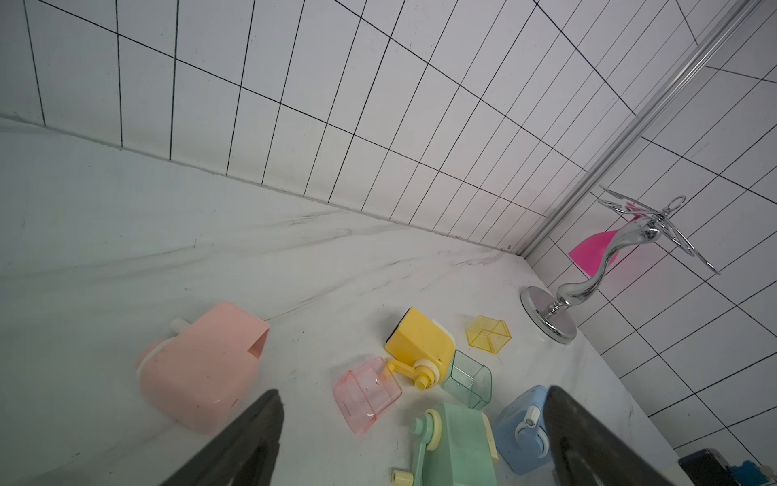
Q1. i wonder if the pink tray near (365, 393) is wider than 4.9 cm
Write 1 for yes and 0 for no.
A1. 1

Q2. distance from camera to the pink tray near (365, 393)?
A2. 0.281 m

